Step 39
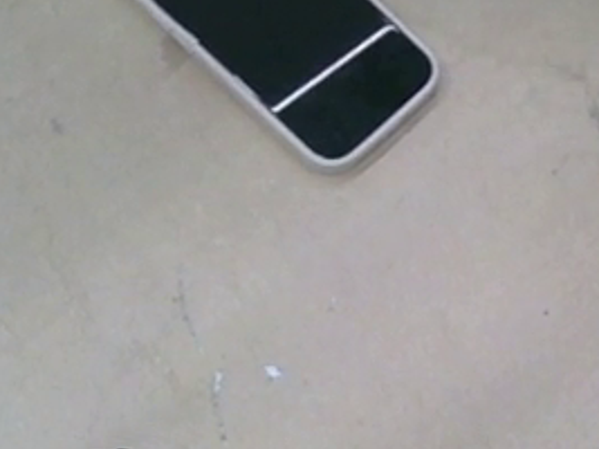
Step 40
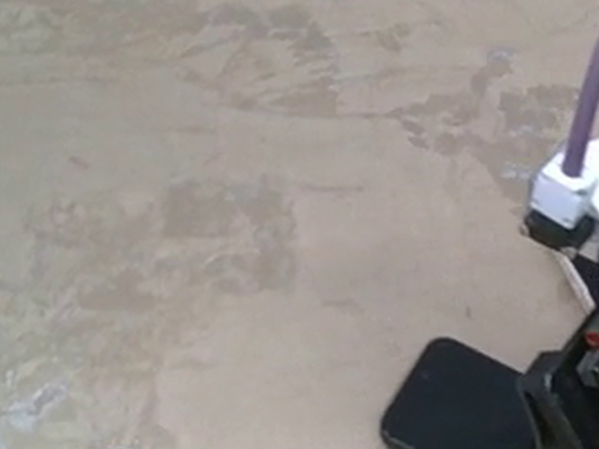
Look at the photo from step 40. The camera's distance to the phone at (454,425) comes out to 47 cm.
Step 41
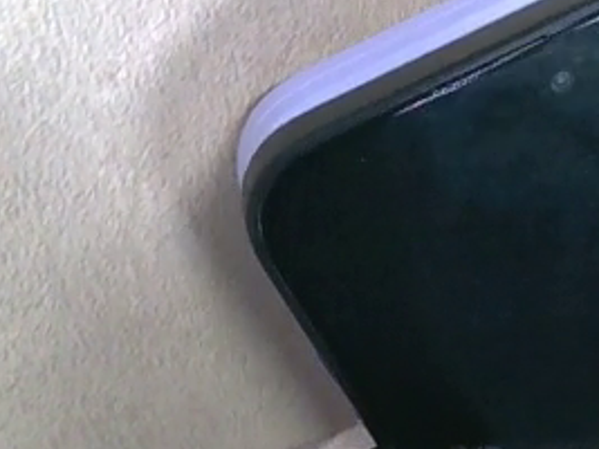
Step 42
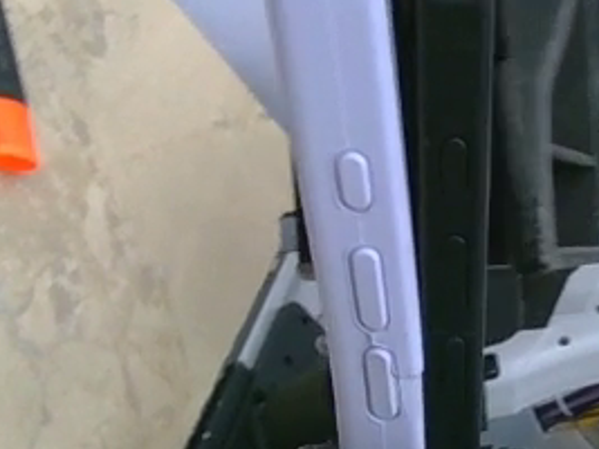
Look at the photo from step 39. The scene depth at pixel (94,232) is 41 cm.
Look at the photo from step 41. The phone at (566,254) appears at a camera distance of 13 cm.
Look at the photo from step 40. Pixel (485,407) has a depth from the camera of 48 cm.
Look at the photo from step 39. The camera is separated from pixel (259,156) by 42 cm.
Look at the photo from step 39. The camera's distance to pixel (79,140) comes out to 42 cm.
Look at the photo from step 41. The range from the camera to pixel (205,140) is 13 cm.
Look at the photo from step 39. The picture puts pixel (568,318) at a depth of 40 cm.
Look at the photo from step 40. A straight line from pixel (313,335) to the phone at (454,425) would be 9 cm long.
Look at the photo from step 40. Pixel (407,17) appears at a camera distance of 67 cm.
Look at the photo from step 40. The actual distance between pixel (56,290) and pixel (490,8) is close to 35 cm.
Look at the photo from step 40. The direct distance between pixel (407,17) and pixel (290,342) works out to 26 cm.
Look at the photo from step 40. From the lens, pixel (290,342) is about 51 cm away.
